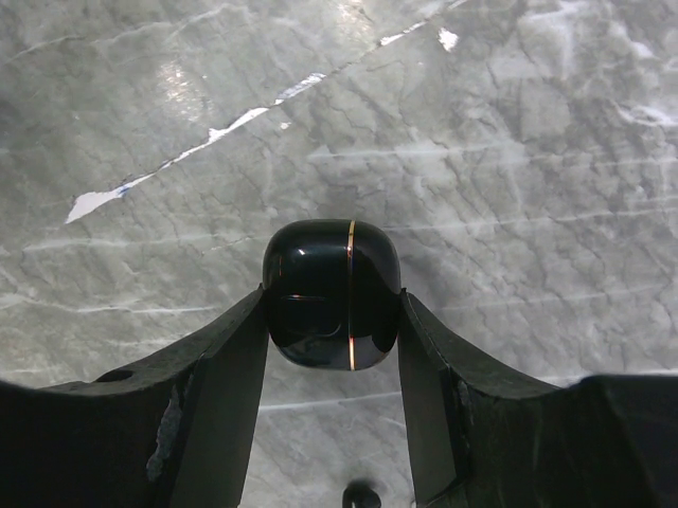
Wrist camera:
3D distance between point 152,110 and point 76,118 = 3 cm.
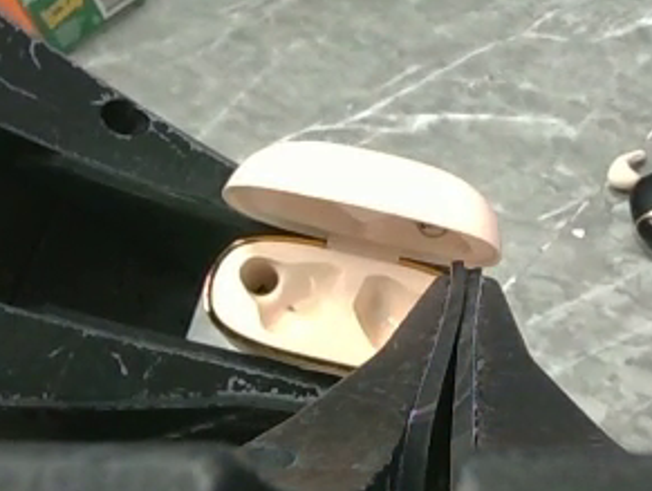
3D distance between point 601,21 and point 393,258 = 42 cm.
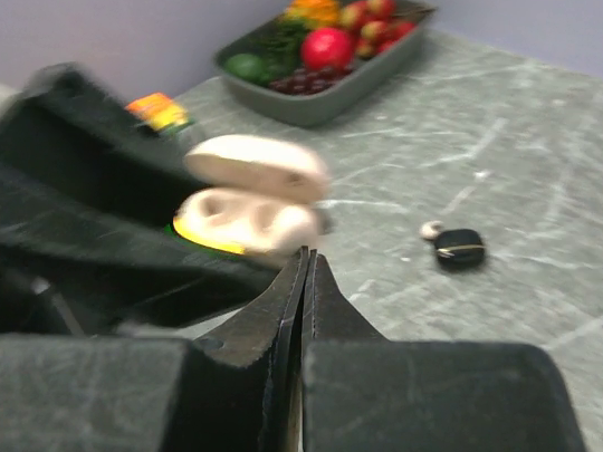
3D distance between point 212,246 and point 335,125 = 51 cm.
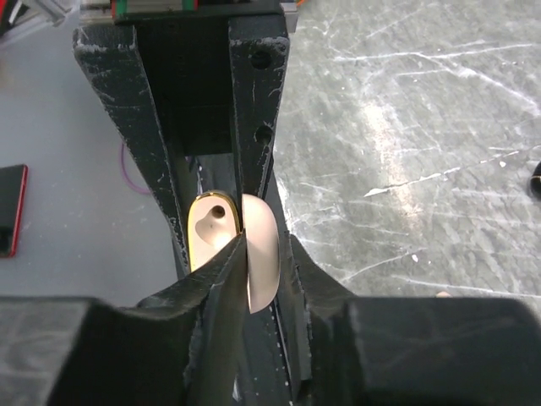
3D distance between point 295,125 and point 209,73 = 32 cm.
